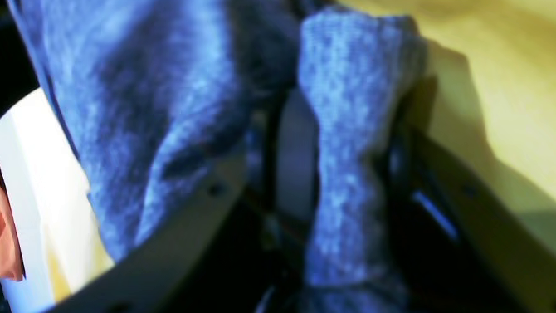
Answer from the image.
camera range to the spot at (146, 283): 0.07 m
the spot at (296, 193) depth from viewpoint: 0.09 m
the spot at (436, 172) depth estimate: 0.08 m
range to the spot at (168, 252): 0.07 m
